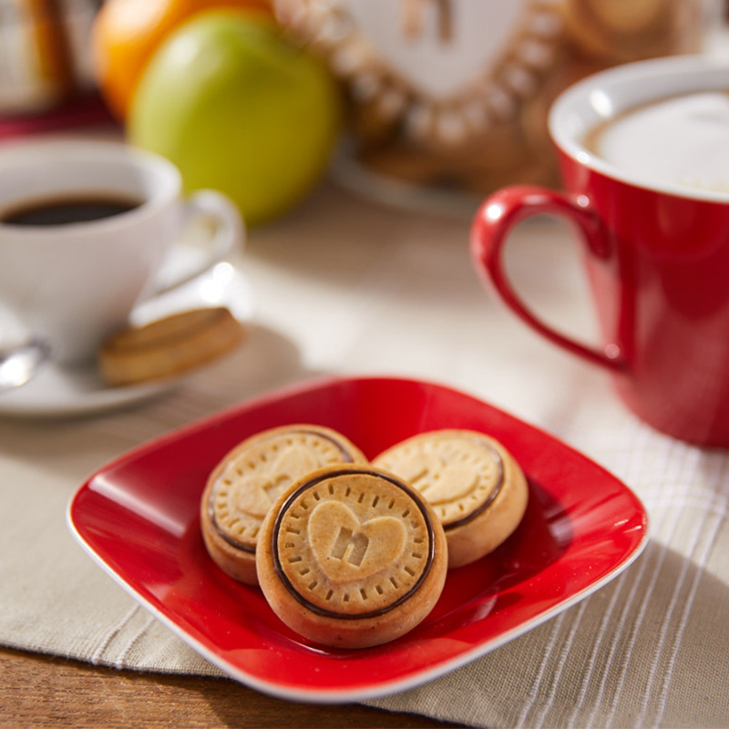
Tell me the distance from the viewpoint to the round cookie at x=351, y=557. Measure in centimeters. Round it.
30 cm.
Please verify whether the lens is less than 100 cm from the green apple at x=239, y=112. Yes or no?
Yes.
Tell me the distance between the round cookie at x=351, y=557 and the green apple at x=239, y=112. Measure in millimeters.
It comes to 260 mm.
